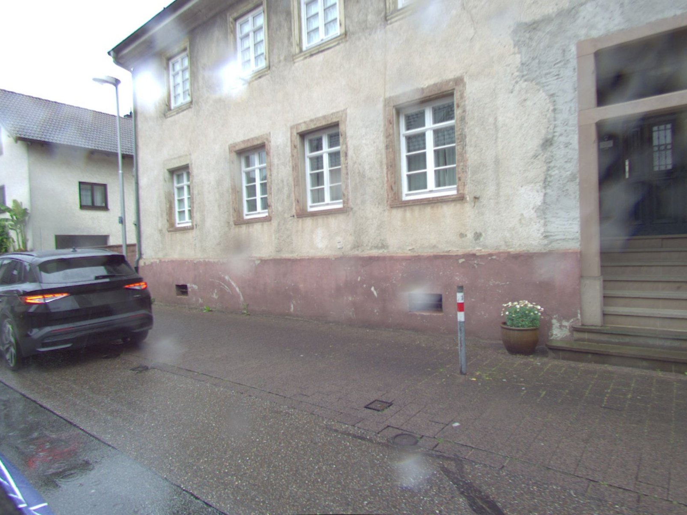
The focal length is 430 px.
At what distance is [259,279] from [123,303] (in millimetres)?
3386

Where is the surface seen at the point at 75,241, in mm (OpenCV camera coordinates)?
(-13059, -744, 20855)

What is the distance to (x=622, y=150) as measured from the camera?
21.0 feet

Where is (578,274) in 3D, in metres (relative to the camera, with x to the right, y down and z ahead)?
(2.84, 0.20, 5.18)

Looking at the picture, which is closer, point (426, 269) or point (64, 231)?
point (426, 269)

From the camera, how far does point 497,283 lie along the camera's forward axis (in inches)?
216

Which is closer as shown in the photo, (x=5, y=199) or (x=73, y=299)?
(x=73, y=299)

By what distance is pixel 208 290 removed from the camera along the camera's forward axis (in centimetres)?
1004

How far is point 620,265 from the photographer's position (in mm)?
5820

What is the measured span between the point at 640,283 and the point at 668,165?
1982 mm

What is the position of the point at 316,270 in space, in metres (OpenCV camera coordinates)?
(-0.49, 0.24, 7.85)

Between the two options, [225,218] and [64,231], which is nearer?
[225,218]

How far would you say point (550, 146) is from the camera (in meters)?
5.34

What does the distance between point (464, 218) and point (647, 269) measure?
2.43 m

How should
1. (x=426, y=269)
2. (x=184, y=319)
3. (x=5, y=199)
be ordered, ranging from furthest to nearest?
(x=5, y=199) > (x=184, y=319) > (x=426, y=269)

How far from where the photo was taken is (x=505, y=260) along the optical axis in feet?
18.6

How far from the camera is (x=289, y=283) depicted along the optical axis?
8342 millimetres

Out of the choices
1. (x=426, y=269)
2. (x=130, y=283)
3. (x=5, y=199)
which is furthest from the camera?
(x=5, y=199)

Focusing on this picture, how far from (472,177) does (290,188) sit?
360cm

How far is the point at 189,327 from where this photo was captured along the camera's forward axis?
27.6ft

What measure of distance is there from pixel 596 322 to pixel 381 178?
11.9ft

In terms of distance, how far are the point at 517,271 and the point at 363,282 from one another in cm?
252

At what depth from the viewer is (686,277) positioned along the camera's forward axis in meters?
5.16
